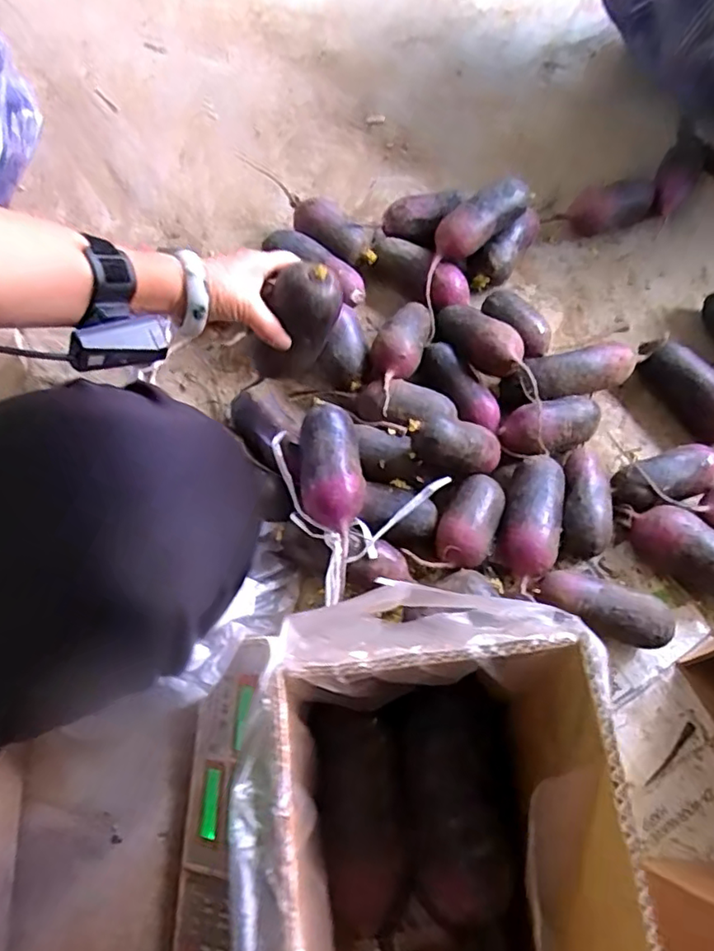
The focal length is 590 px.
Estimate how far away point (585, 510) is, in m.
0.616
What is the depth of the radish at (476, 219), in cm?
74.6
